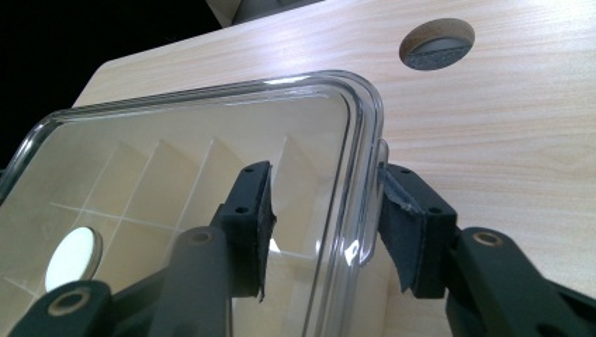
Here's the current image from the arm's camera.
range offset pixel [201, 30] behind pixel [370, 24] - 0.929m.
range offset pixel [447, 159] behind pixel [470, 281] - 0.115m.
range offset pixel [294, 27] behind pixel [491, 211] - 0.152m.
spatial distance pixel [294, 27] to pixel [470, 281] - 0.297m.
depth at pixel [557, 209] - 0.141m.
